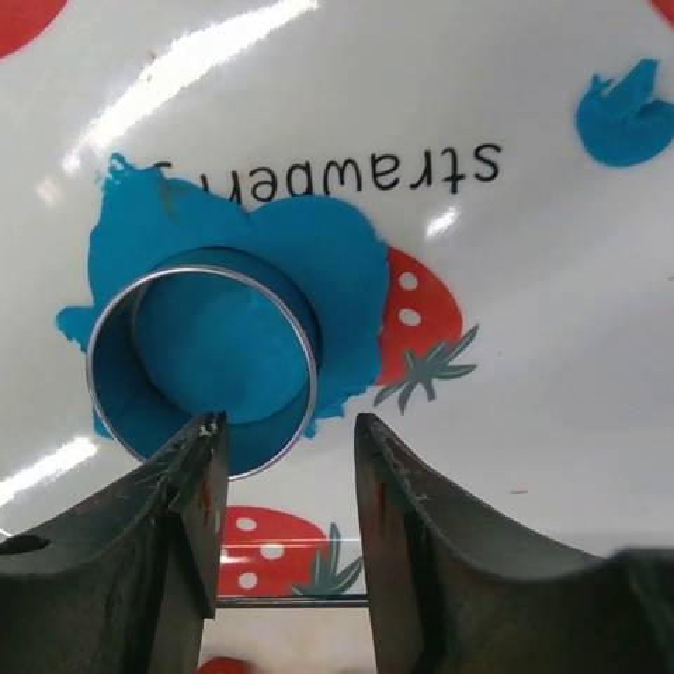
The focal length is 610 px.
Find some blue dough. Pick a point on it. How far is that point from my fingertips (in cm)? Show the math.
Where the fingertips would meet: at (287, 425), depth ≈ 14.9 cm
Blue dough: at (628, 122), depth ≈ 17.8 cm
Forward = object depth − fingertip depth = 17.8 − 14.9 = 2.9 cm
Right of the fingertips ≈ 10.0 cm
Down from the fingertips ≈ -8.5 cm
Total distance = √(forward² + right² + down²) = √(2.9² + 10.0² + (-8.5)²) = 13.4 cm
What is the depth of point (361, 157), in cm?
18.8
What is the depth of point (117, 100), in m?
0.188
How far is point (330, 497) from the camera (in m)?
0.239
